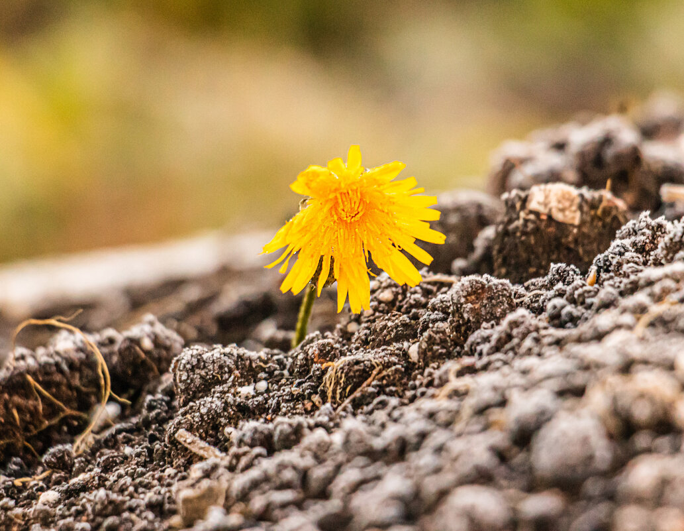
Q: What distance separates the green stem at (304, 315) from the camera? [inches] Number only.
A: 6.1
Q: Is the dry root at (43, 392) nearer to the point the photo was taken from than the twig at (360, 388)? Reply YES or NO.
A: NO
Q: how about the yellow dandelion flower at (355, 229), is it farther than 4 inches from the camera
Reply YES or NO.
A: YES
Q: Seen from the camera, which is farther off, the point at (183, 386) or the point at (309, 451)?
A: point at (183, 386)
